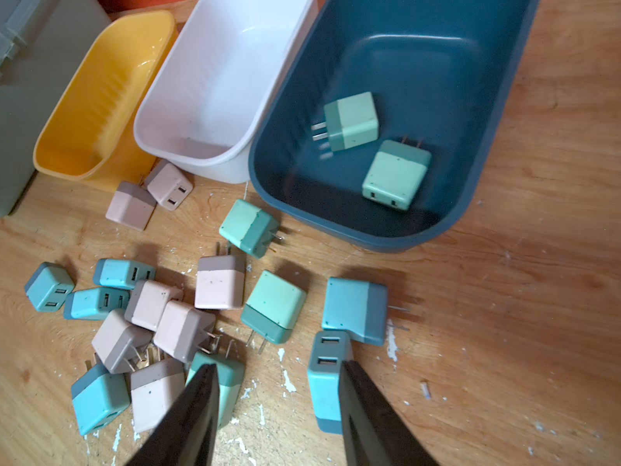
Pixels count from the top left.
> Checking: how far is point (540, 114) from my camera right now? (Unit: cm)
24.4
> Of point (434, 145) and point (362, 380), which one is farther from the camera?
point (434, 145)
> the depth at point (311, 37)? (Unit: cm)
24.4
